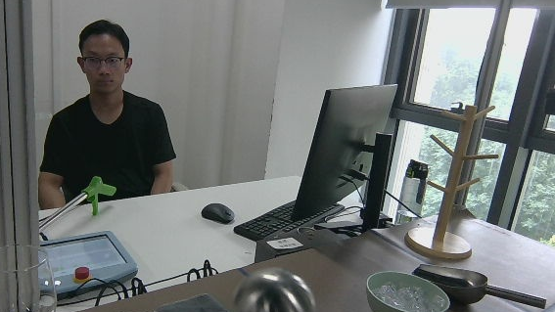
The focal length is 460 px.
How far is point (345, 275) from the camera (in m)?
0.91
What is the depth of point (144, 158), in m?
1.84
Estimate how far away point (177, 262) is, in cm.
111.0
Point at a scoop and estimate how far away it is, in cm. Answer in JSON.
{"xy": [467, 286], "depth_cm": 83.1}
